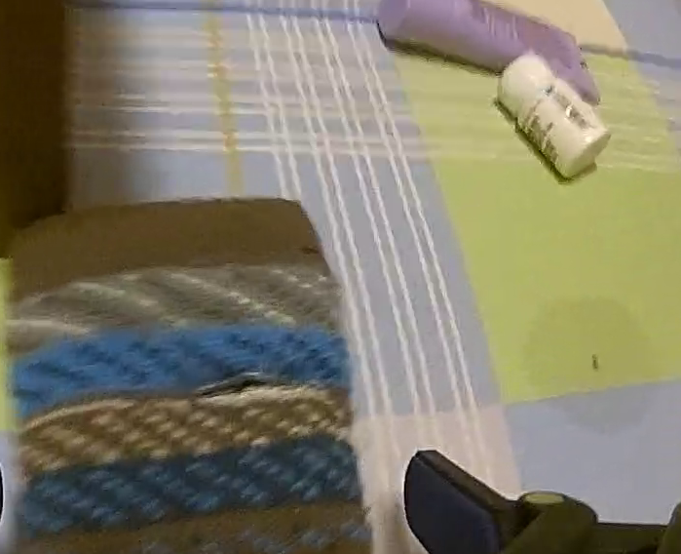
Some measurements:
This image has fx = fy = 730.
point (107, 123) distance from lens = 23.6 cm
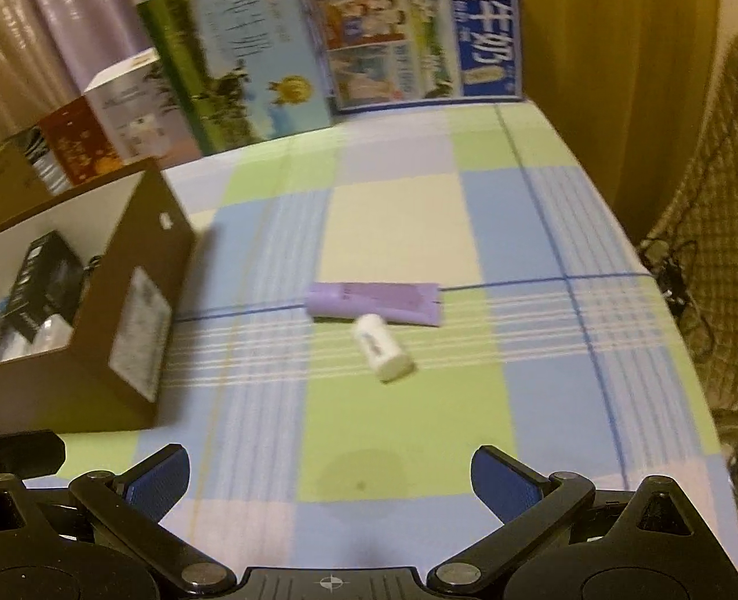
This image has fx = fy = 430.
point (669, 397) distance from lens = 26.7 cm
